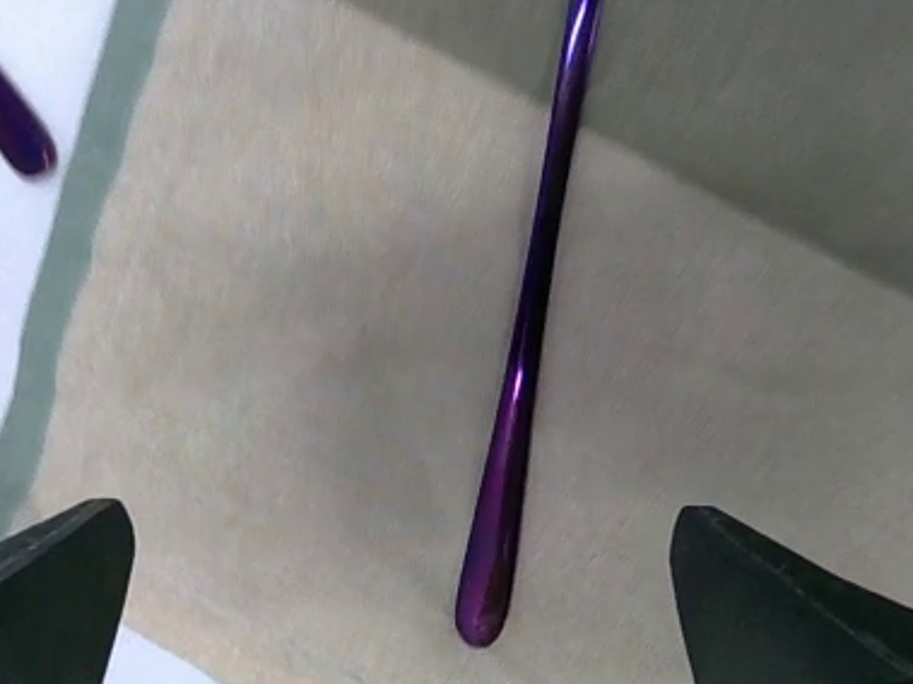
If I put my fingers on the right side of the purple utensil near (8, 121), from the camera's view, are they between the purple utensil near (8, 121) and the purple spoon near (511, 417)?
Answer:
yes
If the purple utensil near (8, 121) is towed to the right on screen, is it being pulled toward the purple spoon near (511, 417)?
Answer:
yes
